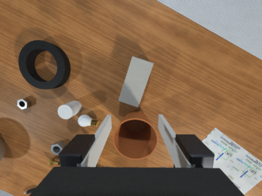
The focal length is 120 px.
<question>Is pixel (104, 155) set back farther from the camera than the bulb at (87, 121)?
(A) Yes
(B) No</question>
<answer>A</answer>
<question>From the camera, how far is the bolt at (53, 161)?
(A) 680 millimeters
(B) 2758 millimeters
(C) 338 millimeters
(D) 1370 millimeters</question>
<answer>C</answer>
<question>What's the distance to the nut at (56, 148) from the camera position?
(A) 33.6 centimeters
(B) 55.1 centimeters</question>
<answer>A</answer>
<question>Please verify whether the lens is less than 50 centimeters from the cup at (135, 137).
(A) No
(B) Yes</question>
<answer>B</answer>
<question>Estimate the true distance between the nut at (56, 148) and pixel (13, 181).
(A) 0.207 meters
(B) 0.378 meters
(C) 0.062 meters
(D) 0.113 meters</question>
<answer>A</answer>
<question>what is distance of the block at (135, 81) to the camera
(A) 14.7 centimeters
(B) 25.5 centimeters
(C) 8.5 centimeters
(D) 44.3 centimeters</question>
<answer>B</answer>
